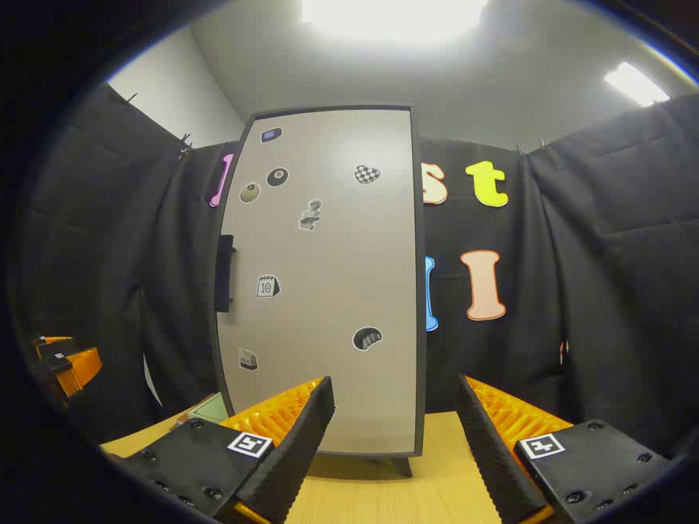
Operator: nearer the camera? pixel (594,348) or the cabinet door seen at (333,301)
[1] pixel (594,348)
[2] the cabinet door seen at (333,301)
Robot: 2
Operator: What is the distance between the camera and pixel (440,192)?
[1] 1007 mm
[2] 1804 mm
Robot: 1
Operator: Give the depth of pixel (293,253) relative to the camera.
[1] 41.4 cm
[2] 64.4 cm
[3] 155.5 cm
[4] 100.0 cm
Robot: 1
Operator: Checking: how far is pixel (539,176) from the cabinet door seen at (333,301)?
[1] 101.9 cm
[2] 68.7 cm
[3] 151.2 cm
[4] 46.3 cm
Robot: 1
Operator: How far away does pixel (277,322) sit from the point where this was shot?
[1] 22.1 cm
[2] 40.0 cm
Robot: 2
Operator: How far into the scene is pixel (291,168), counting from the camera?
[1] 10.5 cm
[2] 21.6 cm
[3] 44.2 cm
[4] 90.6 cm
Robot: 3
